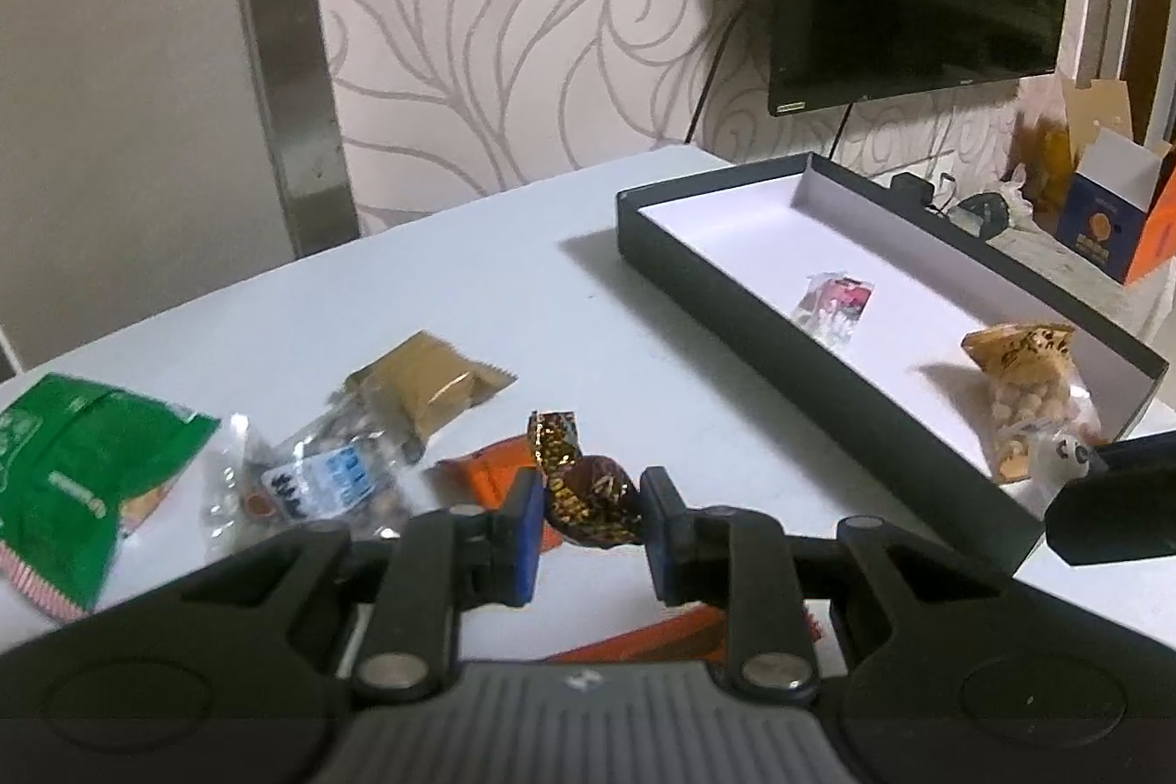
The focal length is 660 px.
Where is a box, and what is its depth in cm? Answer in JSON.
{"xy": [735, 240], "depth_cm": 43.4}
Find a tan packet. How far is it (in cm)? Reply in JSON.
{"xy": [427, 375], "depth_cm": 28.8}
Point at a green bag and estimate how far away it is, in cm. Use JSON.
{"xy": [70, 471], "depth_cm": 19.6}
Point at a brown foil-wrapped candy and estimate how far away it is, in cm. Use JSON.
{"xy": [593, 503], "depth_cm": 15.2}
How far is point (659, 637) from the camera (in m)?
0.196
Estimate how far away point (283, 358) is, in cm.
34.3
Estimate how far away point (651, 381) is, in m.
0.321
